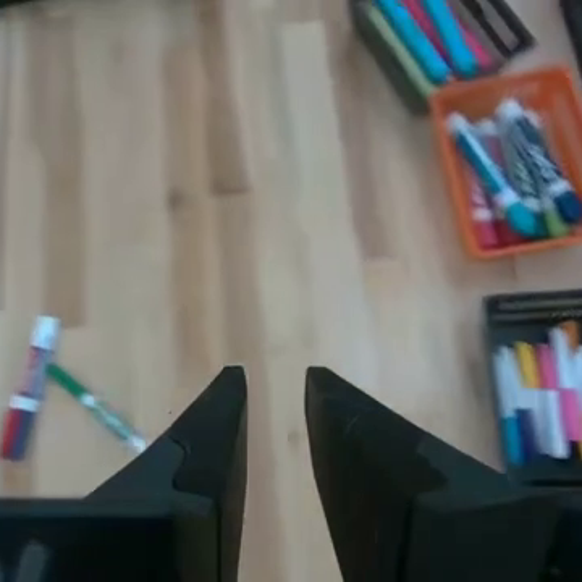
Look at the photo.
Q: side-to-side offset of the blue marker @ (522, 220) from fingertips
A: 23.3 centimeters right.
Q: Which one, up or down in the camera frame, makes the tool point straight at the green marker @ (110, 419)?
A: Go down to aim at the green marker @ (110, 419).
Q: Robot, how far forward along the approach axis is the green marker @ (110, 419) from your fingertips?
A: Something like 30.8 centimeters.
Q: What's the sideways correction so the jaws line up with the green marker @ (110, 419)?
A: Estimate: 11.4 centimeters left.
